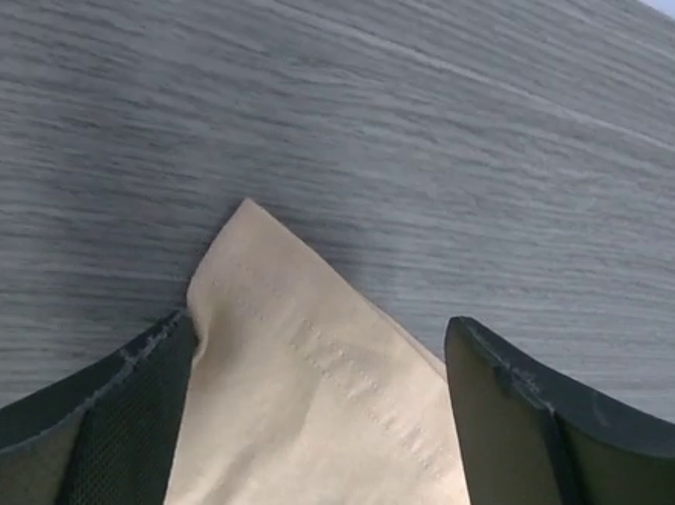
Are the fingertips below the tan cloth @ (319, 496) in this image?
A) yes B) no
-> B
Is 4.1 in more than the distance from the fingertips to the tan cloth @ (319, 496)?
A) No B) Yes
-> B
